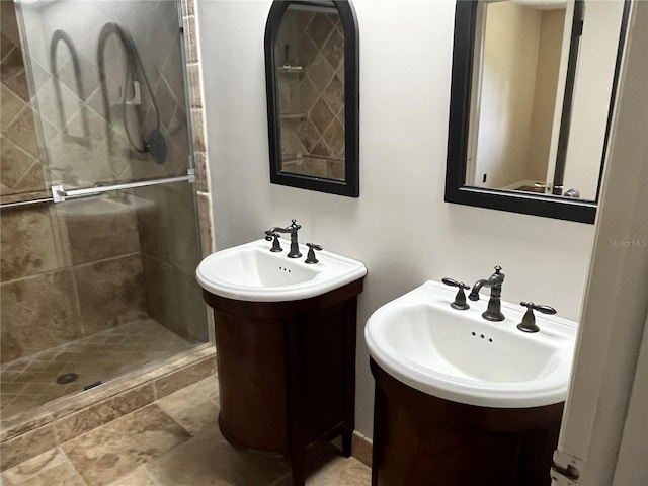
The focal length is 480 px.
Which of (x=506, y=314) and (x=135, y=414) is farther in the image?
(x=135, y=414)

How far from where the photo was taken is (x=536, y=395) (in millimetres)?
1013

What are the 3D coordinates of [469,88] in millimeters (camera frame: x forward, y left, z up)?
(1351, -409, 435)

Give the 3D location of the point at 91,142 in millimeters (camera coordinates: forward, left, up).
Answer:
(2420, 1172, 508)

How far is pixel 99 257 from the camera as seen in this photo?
2.70 m

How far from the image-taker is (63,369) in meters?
2.47

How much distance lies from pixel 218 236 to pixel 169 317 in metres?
0.64

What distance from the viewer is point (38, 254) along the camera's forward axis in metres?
2.54

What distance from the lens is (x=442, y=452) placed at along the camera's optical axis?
3.78ft

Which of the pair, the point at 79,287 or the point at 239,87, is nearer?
the point at 239,87

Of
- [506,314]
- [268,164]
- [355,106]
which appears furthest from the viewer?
[268,164]

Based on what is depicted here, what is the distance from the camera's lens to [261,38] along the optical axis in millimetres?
1881

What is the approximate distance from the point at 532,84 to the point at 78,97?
2094 mm

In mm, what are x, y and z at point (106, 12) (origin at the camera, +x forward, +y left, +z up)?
(2266, 1026, 1088)

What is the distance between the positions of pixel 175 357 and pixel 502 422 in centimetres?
186

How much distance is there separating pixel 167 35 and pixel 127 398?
1.71 meters

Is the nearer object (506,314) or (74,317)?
(506,314)

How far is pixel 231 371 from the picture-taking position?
5.62ft

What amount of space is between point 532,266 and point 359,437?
1044 mm

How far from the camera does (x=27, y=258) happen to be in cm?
251

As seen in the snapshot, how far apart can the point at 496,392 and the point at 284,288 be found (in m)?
0.74

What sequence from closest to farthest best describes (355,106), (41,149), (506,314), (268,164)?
(506,314)
(355,106)
(268,164)
(41,149)

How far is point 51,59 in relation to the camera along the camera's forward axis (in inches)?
88.7
